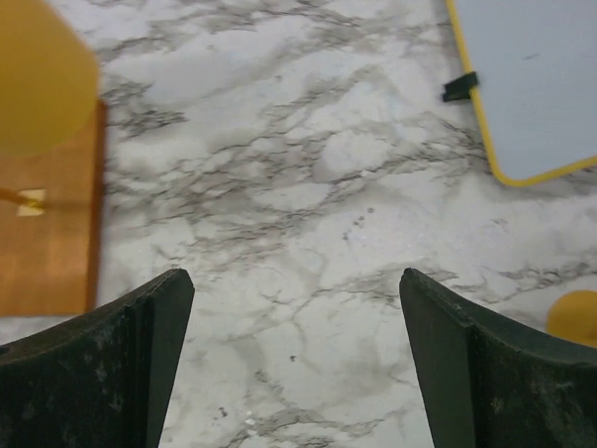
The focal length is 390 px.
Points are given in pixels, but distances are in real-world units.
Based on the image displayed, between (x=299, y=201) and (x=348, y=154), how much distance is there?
6.8 cm

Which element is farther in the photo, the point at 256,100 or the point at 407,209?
the point at 256,100

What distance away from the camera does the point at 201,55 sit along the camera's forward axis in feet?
1.354

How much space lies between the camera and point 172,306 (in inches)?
5.08

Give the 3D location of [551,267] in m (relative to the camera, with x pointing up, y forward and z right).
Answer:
(-0.041, 0.355, 0.238)

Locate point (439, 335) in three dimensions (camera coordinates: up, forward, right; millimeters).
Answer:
(-30, 103, 38)

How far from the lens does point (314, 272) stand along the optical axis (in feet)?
1.204

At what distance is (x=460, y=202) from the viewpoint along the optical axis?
0.370 meters

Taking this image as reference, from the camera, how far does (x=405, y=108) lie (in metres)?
0.390

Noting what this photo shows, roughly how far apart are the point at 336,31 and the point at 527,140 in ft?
0.724

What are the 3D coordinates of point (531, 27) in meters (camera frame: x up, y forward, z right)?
(0.165, 0.319, 0.195)

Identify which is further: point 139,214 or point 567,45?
point 139,214

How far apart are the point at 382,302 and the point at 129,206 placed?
26.4 cm

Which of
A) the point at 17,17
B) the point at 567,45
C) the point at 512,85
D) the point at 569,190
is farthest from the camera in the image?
the point at 569,190

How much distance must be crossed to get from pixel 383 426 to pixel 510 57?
345 millimetres

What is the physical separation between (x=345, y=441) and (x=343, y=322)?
104mm

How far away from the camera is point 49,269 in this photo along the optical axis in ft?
1.183

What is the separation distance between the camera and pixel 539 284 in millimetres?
353

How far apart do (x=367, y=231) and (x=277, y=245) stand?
87mm

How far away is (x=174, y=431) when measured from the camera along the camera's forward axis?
1.148ft

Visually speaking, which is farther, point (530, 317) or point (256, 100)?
point (256, 100)

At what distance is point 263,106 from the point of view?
39.9 centimetres

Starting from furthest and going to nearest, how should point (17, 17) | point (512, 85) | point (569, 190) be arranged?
1. point (569, 190)
2. point (512, 85)
3. point (17, 17)
